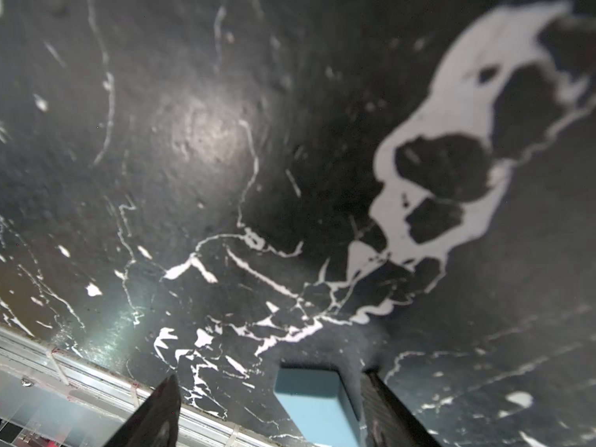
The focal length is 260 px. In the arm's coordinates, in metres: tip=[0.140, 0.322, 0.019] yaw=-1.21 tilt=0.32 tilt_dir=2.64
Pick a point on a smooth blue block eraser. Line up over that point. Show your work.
Smooth blue block eraser: at (309, 391)
Spot straight below the gripper: (282, 361)
Gap right in the image ≈ 0.012 m
Gap up in the image ≈ -0.002 m
Image right, in the arm's axes = (cos(yaw), sin(yaw)) = (cos(-1.21), sin(-1.21)) = (0.353, -0.936)
Image up, in the arm's axes = (-sin(yaw), cos(yaw)) = (0.936, 0.353)
Move = gap right · image right + gap up · image up = 0.012 · (0.353, -0.936) + (-0.002) · (0.936, 0.353) = (0.002, -0.012) m
Target = tip + move = (0.140, 0.322) + (0.002, -0.012) = (0.142, 0.310) m
Distance to move = √(0.002² + (-0.012)²) = 0.012 m
Lined up before moving (within 0.02 m)? 0.012 < 0.02, so yes
